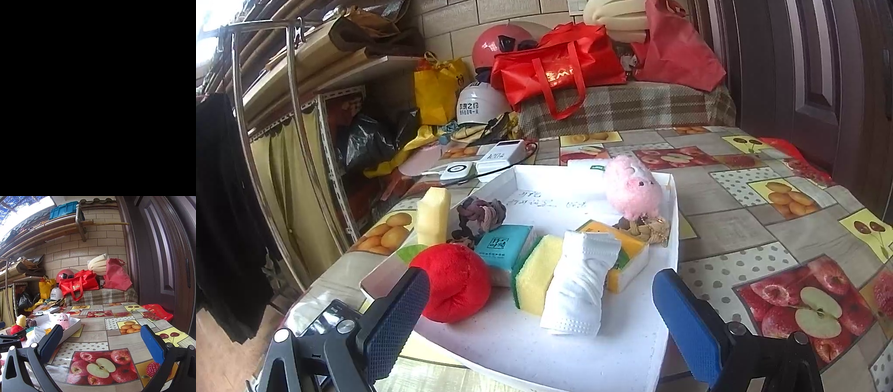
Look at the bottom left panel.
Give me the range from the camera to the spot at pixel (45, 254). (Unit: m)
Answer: 1.229
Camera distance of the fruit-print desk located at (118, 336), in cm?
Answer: 31.4
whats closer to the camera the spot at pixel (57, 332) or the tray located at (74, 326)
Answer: spot at pixel (57, 332)
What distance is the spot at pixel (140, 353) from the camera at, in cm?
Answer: 20.0
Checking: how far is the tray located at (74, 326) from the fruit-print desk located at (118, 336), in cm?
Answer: 17.7
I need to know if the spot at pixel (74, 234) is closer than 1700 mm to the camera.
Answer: yes
